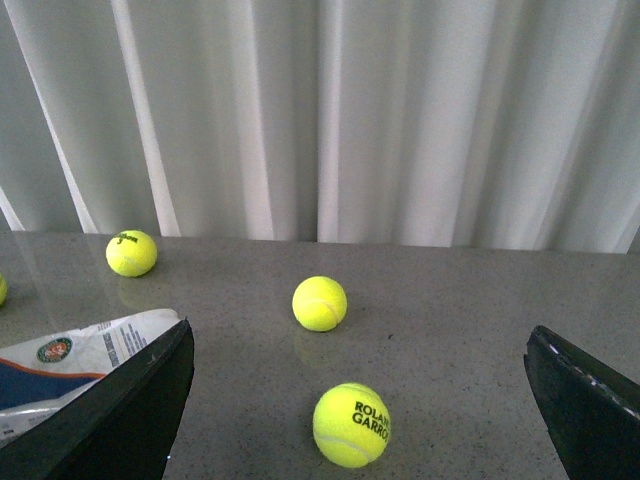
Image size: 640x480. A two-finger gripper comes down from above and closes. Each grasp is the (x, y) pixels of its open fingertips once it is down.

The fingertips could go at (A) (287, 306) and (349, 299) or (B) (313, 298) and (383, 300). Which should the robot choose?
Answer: A

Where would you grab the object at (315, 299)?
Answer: [[286, 306], [352, 307]]

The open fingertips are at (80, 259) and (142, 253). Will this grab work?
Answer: No

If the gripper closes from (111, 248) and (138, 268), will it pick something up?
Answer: Yes

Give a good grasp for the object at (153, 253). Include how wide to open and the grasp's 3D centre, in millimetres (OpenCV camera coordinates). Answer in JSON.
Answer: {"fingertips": [[101, 262], [162, 247]], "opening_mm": 87, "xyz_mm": [-281, 15, 595]}

